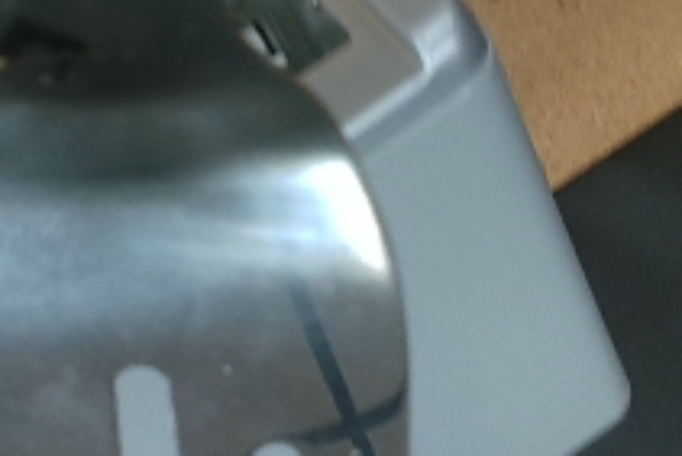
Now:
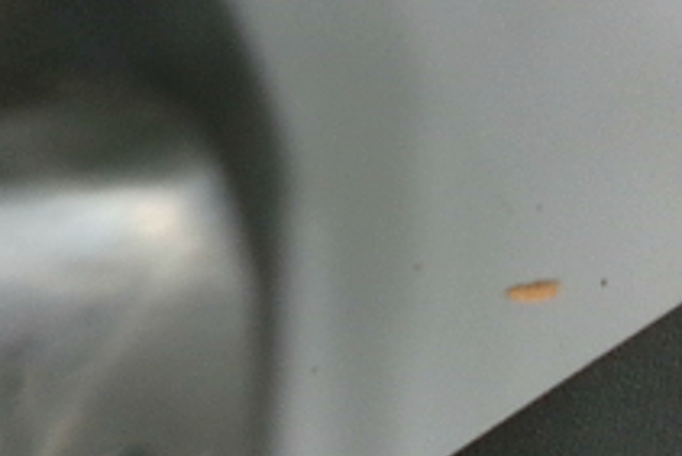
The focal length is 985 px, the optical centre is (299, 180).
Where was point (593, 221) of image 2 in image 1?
out of view
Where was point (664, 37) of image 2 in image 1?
out of view
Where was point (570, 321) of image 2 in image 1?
out of view
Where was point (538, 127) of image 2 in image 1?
out of view
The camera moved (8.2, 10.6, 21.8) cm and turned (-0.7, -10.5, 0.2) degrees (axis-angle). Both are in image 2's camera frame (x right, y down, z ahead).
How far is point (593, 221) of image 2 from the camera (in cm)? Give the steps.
In image 1: out of view, so can't triangulate
Estimated depth ≈ 11.3 cm
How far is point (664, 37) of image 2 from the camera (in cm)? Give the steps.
In image 1: out of view, so can't triangulate
Estimated depth ≈ 10.3 cm
